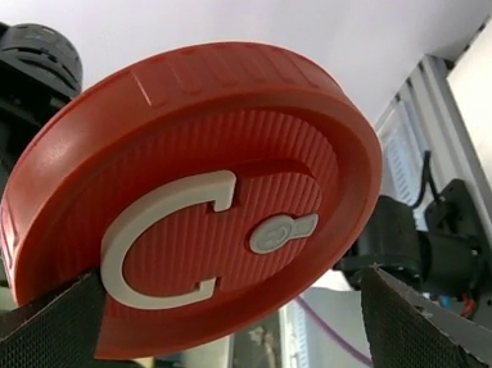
sideways move needed to align with the red lid located at (225,160) (centimetres)? Number only. Use signs: + is right.

-0.1

What is the forward (approach-axis) distance from the jaw tips to the red lid located at (225,160) (centimetres)? Number only.

1.2

